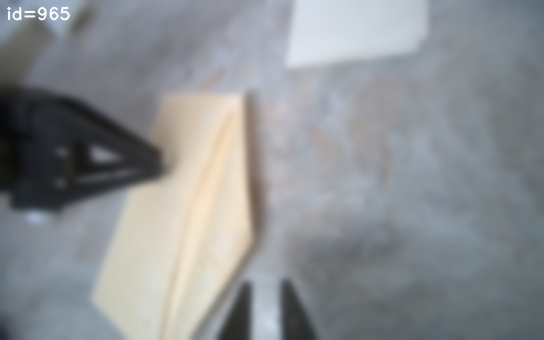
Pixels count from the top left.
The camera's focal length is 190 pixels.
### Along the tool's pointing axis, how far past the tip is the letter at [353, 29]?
12.0 cm

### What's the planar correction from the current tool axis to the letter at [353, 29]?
right: 7.3 cm; up: 12.1 cm

